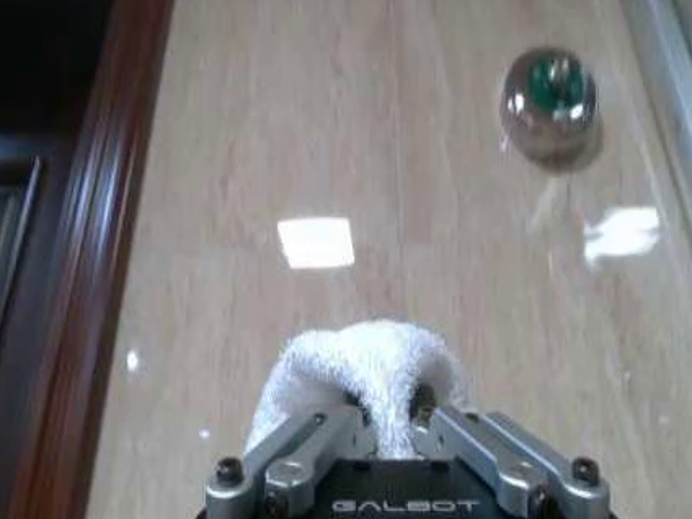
depth of the towel located at x=353, y=371
In cm, please. -> 18.7 cm
Depth of point x=665, y=209 from the viewer in cm? -> 46.6 cm
In terms of distance from the camera, by what margin does point x=513, y=41 exceed point x=18, y=482 in cm? -> 13.6 cm
What's the z-distance of point x=611, y=338 from the camera in cm? -> 43.1 cm
